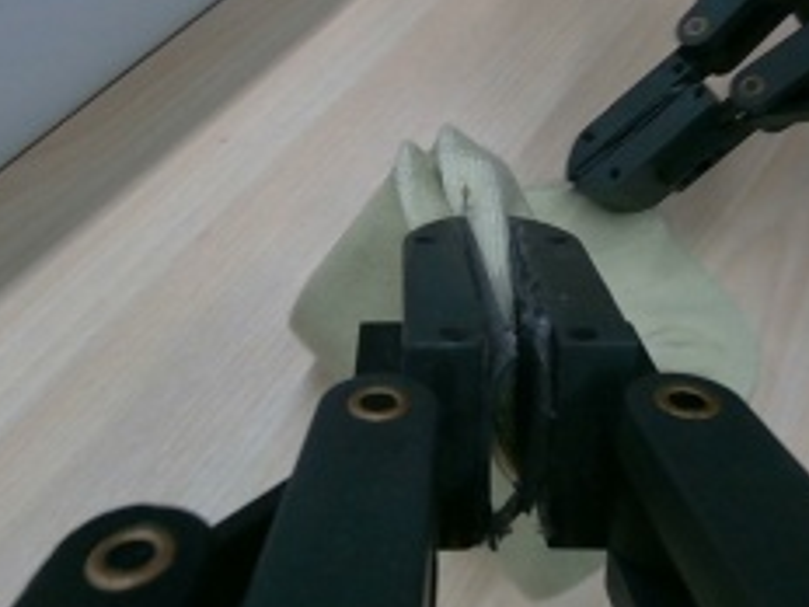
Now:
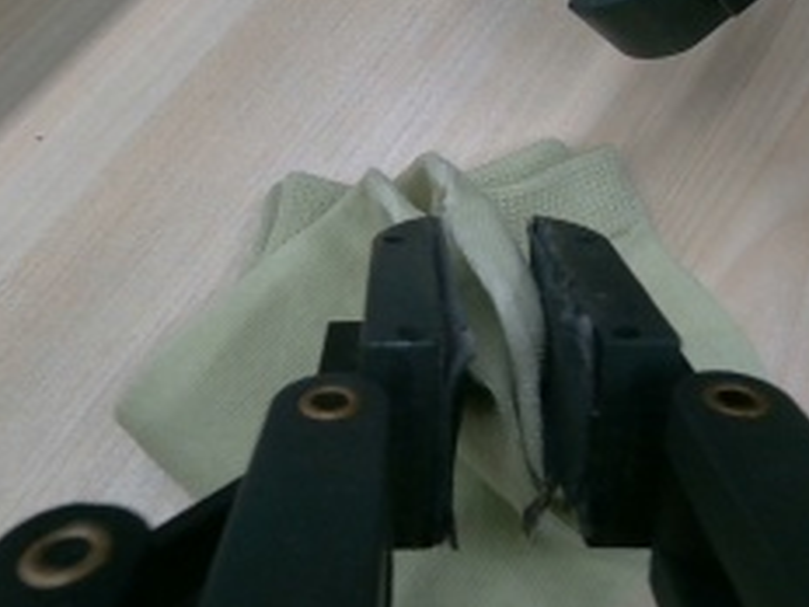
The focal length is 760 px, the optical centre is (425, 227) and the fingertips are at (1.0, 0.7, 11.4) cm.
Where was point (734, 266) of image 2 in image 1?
[727, 260]
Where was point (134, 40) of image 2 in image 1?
[292, 77]
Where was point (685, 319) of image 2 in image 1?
[693, 291]
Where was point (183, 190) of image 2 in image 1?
[330, 181]
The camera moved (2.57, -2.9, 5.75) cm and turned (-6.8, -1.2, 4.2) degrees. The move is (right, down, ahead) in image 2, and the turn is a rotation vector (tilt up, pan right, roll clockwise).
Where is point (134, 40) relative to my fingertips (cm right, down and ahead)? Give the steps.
In image 1: (292, 77)
Lens distortion: small
With the camera's turn undone = (292, 77) rotated by (6.8, 1.2, -4.2) degrees = (290, -9)
Disparity in x = 290 - 134 = 156 px
Pixels from centre = 290 - 425 = -135 px
Depth = (focal length * move right - pixels from centre * move ahead) / disparity = (760 * 2.57 - (-135) * 5.75) / 156 = (1953.2 - (-776.25)) / 156 = 2729.45 / 156 = 17.5 cm
Right of the camera = (x - centre x) * depth / focal length = (134 - 425) * 17.5 / 760 = -6.7 cm
Down from the camera = (y - centre y) * depth / focal length = (40 - 227) * 17.5 / 760 = -4.3 cm
From the fingertips = (right, down, depth) - fingertips = (-6.7, -4.3, 17.5) - (1.0, 0.7, 11.4) = (-7.7, -5.0, 6.1) cm
Between the fingers? no
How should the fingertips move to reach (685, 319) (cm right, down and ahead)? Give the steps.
In image 1: (693, 291)
Lens distortion: small
With the camera's turn undone = (693, 291) rotated by (6.8, 1.2, -4.2) degrees = (711, 180)
Disparity in y = 180 - 319 = -139 px
Pixels from centre = 180 - 227 = -47 px
Depth = (focal length * move down - pixels from centre * move ahead) / disparity = (760 * (-2.9) - (-47) * 5.75) / (-139) = (-2204 - (-270.25)) / (-139) = -1933.75 / (-139) = 13.9 cm
Right of the camera = (x - centre x) * depth / focal length = (685 - 425) * 13.9 / 760 = 4.8 cm
Down from the camera = (y - centre y) * depth / focal length = (319 - 227) * 13.9 / 760 = 1.7 cm
From the fingertips = (right, down, depth) - fingertips = (4.8, 1.7, 13.9) - (1.0, 0.7, 11.4) = (3.8, 1.0, 2.5) cm
Between the fingers? no
